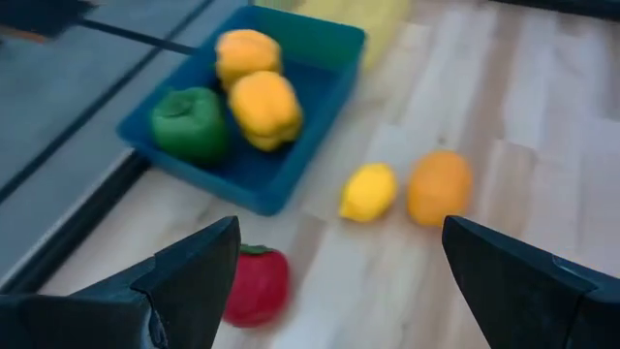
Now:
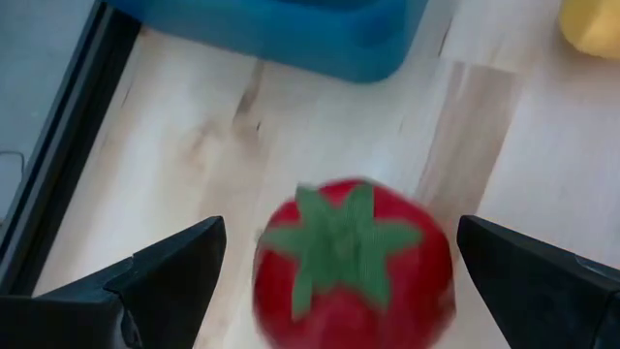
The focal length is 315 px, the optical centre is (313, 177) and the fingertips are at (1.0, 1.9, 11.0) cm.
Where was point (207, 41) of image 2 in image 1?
[190, 183]
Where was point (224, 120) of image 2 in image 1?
[186, 224]
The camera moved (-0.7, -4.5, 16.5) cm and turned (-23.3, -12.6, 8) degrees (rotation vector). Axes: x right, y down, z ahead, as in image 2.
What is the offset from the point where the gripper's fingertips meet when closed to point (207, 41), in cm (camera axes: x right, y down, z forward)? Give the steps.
Same point in image 1: (190, 183)
Lens distortion: small
Without the rotation = (190, 183) rotated by (23.3, 12.6, -8) degrees = (253, 65)
Disparity in x = 253 − 207 = 46 px
Pixels from centre = 253 − 313 = -60 px
Depth = (focal length × move right − pixels from centre × move ahead) / disparity = (315 × (-0.7) − (-60) × 16.5) / 46 = (-220.5 − (-990)) / 46 = 769.5 / 46 = 16.7 cm
Right of the camera = (x − centre x) × depth / focal length = (207 − 313) × 16.7 / 315 = -5.6 cm
Down from the camera = (y − centre y) × depth / focal length = (41 − 177) × 16.7 / 315 = -7.2 cm
Offset = (right, down, depth) − fingertips = (-5.6, -7.2, 16.7) − (1.0, 1.9, 11.0) = (-6.6, -9.1, 5.7) cm
Between the fingers? no
